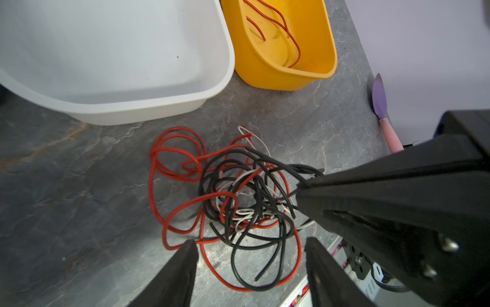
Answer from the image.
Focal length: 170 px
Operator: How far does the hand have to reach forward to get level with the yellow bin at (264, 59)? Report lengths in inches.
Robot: Approx. 5.9 in
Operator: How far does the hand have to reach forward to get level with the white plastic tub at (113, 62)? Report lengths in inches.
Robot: Approx. 5.3 in
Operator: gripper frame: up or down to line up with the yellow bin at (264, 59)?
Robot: Up
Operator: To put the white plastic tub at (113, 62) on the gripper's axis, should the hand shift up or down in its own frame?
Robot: Up
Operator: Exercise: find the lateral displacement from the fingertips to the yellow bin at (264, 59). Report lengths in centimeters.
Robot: Right 2.0 cm
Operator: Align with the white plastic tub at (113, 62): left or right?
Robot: Left
